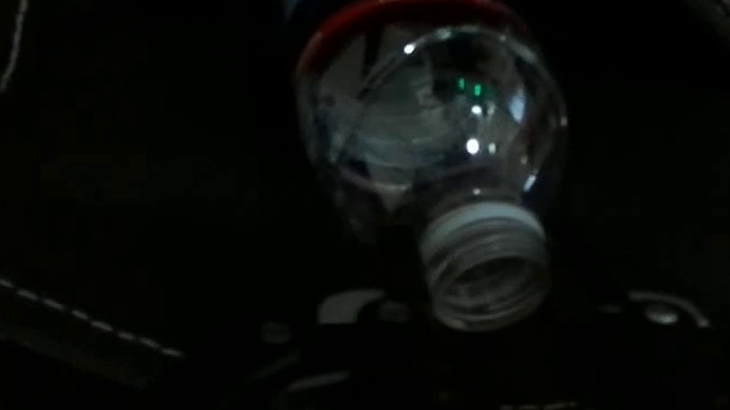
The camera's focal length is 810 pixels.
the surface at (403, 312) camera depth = 127 mm
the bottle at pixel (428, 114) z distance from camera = 164 mm
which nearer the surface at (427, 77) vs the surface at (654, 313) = the surface at (654, 313)
